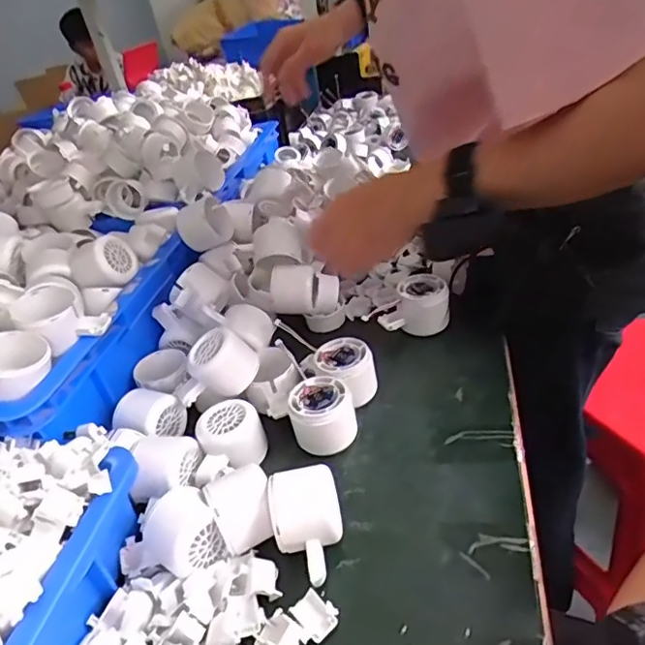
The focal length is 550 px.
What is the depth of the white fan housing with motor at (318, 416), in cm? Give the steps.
Opposite edges: (322, 375), (322, 456)
Actual size ~ 7.5 cm
Apparent size = 456 - 375 = 81 px
Distance from the camera = focal length * actual size / apparent size = 550 * 7.5 / 81 = 50.9 cm
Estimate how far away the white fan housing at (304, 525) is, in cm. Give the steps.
Opposite edges: (295, 469), (319, 586)
Actual size ~ 9.0 cm
Apparent size = sqrt((319 - 295)**2 + (586 - 469)**2) = 119 px
Distance from the camera = focal length * actual size / apparent size = 550 * 9.0 / 119 = 41.6 cm
